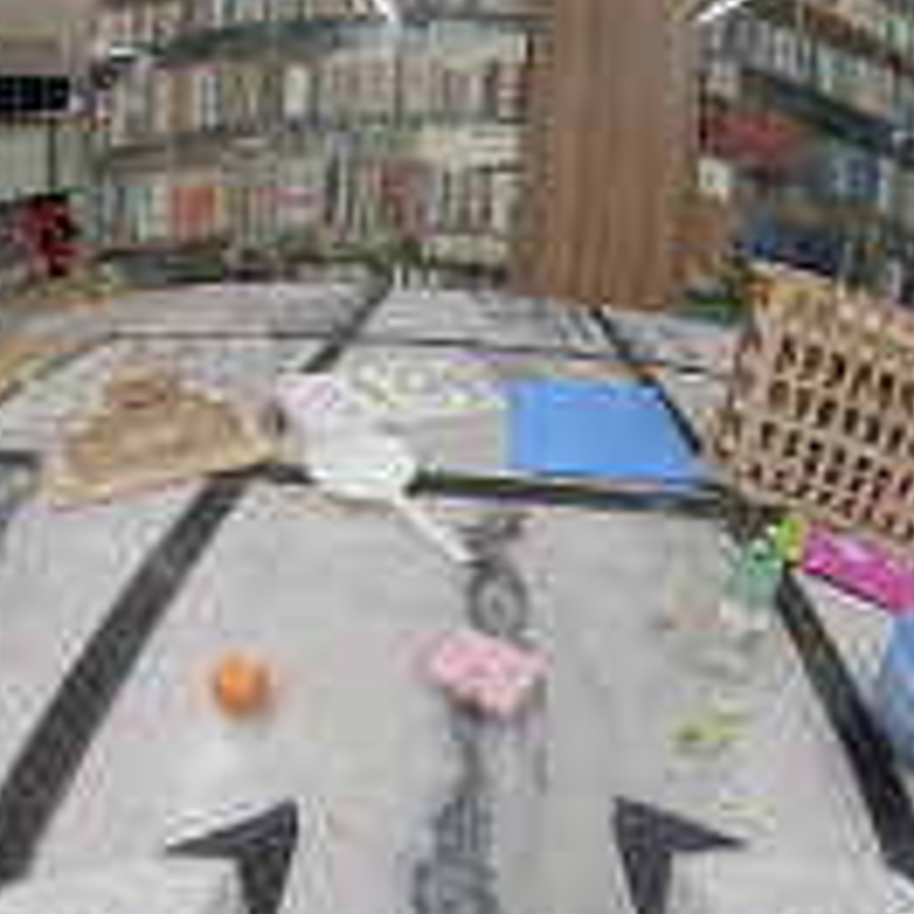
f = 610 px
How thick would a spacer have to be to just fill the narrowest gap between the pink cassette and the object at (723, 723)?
around 103 mm

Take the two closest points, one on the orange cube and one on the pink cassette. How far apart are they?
around 107 mm

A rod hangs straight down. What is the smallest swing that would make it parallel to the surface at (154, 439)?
around 5°

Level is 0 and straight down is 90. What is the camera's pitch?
around 26°

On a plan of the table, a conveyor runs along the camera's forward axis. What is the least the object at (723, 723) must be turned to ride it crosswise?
around 13°

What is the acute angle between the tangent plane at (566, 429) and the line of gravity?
around 87°

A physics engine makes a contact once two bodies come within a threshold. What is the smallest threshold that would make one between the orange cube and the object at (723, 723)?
around 274 mm

